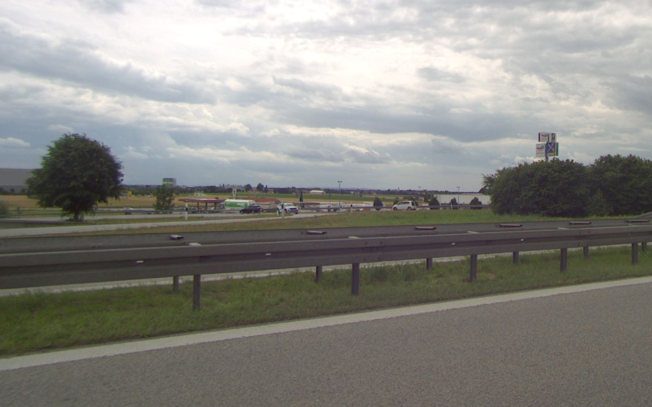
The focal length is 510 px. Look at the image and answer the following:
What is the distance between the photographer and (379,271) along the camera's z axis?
25.2 feet

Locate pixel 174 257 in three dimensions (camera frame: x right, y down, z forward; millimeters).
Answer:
(-1553, 529, 5506)

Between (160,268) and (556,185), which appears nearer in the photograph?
(160,268)

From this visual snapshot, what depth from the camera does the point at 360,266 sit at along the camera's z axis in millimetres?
8358

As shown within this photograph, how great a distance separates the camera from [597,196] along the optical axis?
146ft

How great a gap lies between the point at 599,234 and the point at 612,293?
207 cm

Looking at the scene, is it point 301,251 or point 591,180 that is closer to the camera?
point 301,251

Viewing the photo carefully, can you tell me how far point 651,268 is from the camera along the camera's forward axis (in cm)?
819

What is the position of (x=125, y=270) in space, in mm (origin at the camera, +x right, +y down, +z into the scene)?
(-1944, 625, 5282)

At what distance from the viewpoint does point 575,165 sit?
45.9 m

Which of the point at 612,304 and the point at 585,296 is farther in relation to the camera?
the point at 585,296

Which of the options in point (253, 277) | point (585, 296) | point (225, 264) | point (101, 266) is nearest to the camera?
point (101, 266)

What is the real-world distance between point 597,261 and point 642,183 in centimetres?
4319

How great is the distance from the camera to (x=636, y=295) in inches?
247

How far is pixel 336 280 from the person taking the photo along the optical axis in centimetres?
736

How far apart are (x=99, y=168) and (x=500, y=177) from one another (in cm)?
3737

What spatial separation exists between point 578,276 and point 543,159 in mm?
43475

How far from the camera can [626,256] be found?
32.4 feet

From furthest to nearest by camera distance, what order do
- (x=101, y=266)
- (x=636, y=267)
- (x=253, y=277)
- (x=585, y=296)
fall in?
1. (x=636, y=267)
2. (x=253, y=277)
3. (x=585, y=296)
4. (x=101, y=266)

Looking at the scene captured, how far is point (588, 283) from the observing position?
704cm

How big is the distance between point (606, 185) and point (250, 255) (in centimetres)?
4841

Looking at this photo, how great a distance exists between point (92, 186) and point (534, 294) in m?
46.7

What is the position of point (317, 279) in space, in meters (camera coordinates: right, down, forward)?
(-0.10, 1.04, 7.46)
